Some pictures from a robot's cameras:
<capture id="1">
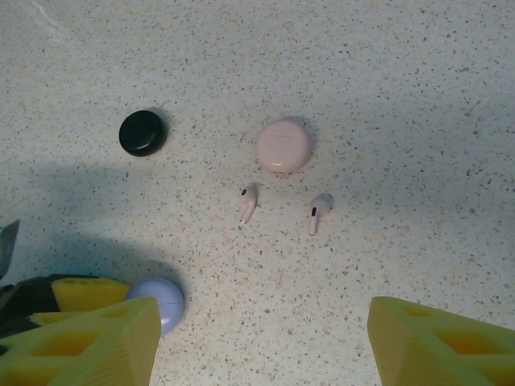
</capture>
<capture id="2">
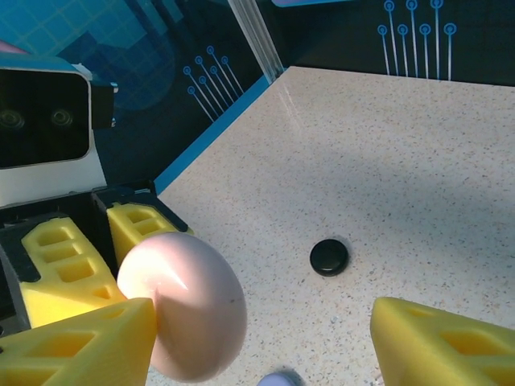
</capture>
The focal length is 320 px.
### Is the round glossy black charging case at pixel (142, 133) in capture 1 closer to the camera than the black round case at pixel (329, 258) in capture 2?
yes

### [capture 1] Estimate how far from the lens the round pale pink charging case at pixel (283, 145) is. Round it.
11 inches

